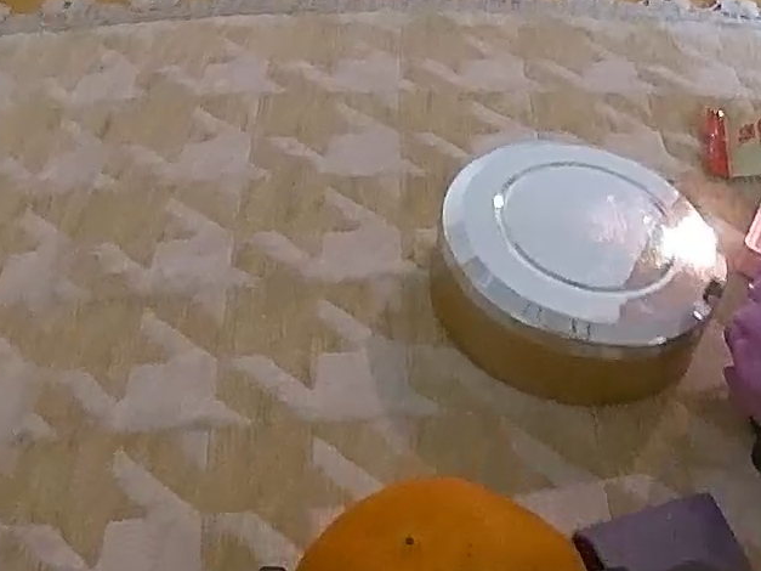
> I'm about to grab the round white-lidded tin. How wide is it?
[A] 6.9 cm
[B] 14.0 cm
A
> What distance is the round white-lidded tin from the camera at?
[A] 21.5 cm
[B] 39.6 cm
A
